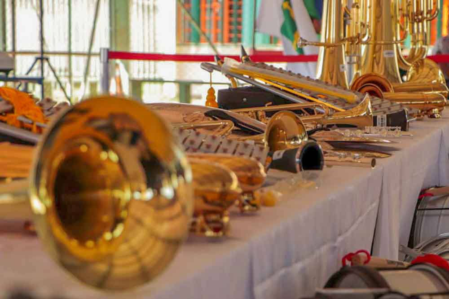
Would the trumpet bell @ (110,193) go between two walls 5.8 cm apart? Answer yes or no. no
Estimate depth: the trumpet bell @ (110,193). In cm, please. 75.3 cm
